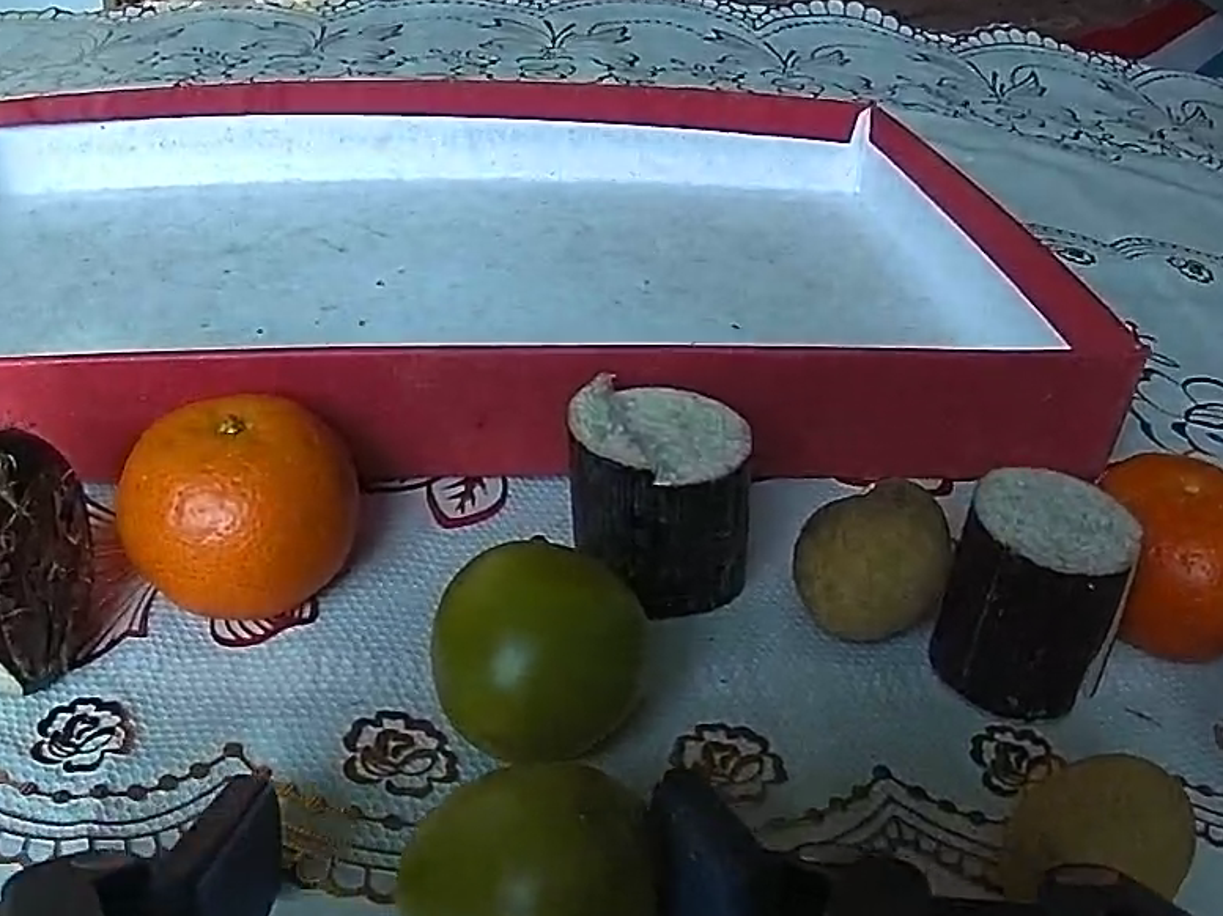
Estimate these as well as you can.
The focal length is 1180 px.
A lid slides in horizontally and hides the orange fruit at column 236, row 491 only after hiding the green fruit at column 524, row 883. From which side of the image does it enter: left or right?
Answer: right
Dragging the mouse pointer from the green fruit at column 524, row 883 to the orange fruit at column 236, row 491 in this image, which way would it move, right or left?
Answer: left
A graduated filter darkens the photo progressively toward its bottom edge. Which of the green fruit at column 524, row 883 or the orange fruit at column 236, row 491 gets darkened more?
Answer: the green fruit
